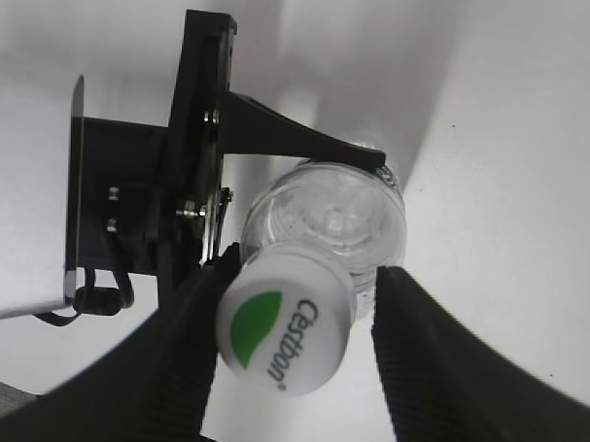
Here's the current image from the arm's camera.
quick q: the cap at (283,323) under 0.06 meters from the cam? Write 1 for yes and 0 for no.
0
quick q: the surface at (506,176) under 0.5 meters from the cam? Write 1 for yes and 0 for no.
1
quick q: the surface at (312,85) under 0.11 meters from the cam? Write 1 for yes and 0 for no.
0
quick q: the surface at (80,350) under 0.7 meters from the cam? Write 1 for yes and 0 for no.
1
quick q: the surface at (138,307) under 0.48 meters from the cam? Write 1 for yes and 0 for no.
1
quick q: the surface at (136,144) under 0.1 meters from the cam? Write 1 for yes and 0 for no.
0
